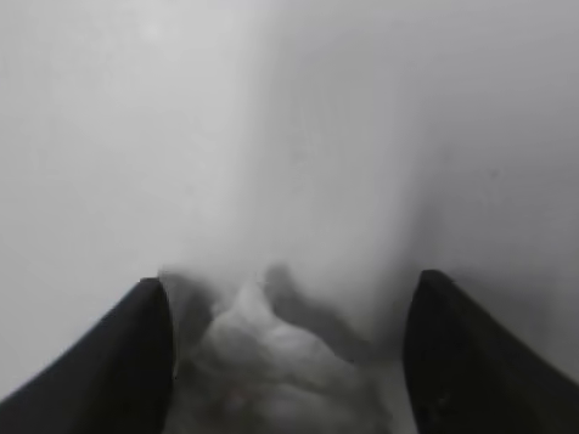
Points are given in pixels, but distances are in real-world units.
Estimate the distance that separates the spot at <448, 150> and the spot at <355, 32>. approx. 2.9 cm
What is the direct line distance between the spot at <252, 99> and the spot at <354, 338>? approx. 5.4 cm
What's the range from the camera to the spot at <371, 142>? approx. 11.6 cm
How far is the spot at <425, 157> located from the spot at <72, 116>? approx. 7.0 cm
